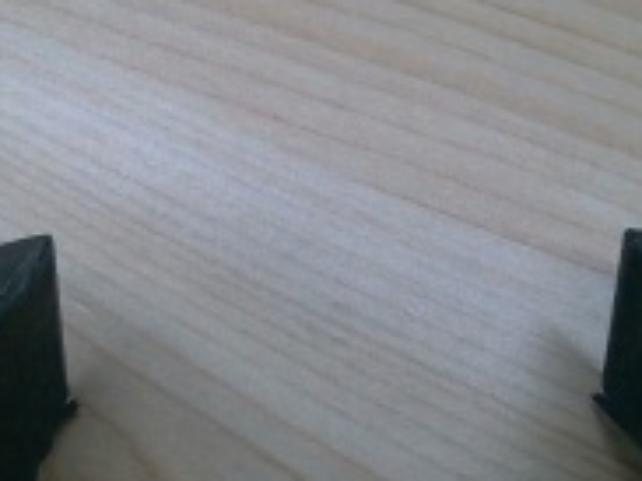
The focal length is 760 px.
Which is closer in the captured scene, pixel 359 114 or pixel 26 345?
pixel 26 345

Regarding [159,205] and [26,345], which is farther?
[159,205]

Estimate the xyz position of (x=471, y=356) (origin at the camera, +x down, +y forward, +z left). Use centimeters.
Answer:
(1.7, 11.3, -2.2)

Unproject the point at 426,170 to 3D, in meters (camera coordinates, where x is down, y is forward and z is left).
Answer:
(-0.012, 0.127, -0.017)

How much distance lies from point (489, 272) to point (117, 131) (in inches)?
2.55

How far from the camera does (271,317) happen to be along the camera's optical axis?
113 millimetres

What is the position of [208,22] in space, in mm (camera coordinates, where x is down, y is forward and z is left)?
(-40, 139, 21)

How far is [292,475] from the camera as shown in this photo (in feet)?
0.34

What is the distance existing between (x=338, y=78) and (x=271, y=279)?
0.133 feet

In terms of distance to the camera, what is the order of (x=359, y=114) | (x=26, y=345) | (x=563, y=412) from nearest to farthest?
(x=26, y=345) → (x=563, y=412) → (x=359, y=114)

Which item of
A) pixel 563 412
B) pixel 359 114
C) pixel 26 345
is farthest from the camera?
pixel 359 114

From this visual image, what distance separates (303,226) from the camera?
12.1cm

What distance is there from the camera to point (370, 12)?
0.468 feet

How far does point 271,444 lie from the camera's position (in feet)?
0.34

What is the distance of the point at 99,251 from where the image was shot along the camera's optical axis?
0.381 feet

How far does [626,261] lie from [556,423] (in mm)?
30

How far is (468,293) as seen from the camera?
0.12m

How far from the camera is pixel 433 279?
0.387 ft

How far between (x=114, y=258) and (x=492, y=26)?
8.1 centimetres

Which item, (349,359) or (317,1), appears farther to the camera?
(317,1)

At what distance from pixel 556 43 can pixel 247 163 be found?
0.204 feet

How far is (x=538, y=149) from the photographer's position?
0.429ft
